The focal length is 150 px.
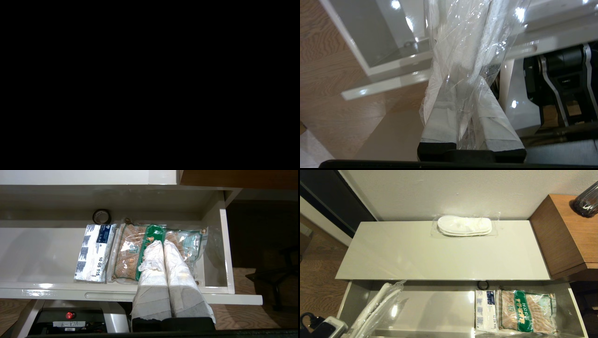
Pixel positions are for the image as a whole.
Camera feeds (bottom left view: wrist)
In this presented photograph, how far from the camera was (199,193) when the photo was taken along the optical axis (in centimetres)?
41.0

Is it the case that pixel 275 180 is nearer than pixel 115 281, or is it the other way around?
pixel 275 180

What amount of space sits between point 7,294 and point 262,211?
135.6 cm

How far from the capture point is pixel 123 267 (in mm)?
453

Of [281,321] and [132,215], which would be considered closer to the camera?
[132,215]

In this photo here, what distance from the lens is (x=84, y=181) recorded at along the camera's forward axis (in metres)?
0.336

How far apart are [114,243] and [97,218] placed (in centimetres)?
12.3

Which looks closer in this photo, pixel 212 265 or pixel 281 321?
pixel 212 265

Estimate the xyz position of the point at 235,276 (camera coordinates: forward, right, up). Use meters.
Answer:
(0.897, 0.520, -0.128)

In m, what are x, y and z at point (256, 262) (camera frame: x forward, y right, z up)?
(0.922, 0.665, -0.041)

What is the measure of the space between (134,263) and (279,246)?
102.2cm

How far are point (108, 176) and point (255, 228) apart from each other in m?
1.017

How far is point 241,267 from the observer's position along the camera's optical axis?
908 millimetres

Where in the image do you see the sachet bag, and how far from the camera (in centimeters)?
(130,251), 46.7 centimeters

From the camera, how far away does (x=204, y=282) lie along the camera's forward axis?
463 millimetres

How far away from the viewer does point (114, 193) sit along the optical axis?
42.5cm

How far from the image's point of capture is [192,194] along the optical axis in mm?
413

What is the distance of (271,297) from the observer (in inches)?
35.02
